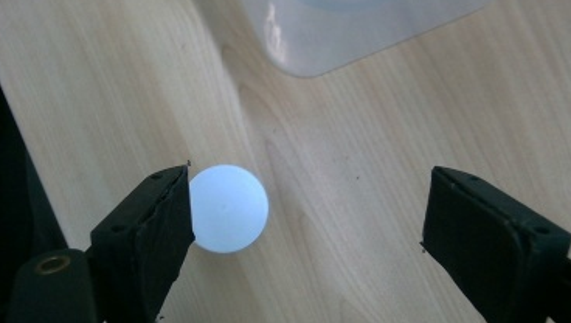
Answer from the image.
Estimate the camera's range to the point at (x=433, y=320).

21.0 cm

am i right that the point at (x=300, y=306) is further from camera than the spot at pixel (x=228, y=208)
True or false?

True

camera to the point at (x=38, y=111) distance pls

20.0 cm

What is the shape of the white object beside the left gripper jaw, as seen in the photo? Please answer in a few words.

Round, like a disc

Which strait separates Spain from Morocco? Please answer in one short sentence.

The Strait of Gibraltar separates Spain from Morocco.

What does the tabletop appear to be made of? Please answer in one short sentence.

The tabletop appears to be made of light-coloured wood or a wood-effect laminate.

Work out how far the point at (x=413, y=62) is from the camera's viewpoint.

22.7 cm

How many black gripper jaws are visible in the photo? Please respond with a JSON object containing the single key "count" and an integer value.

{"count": 2}

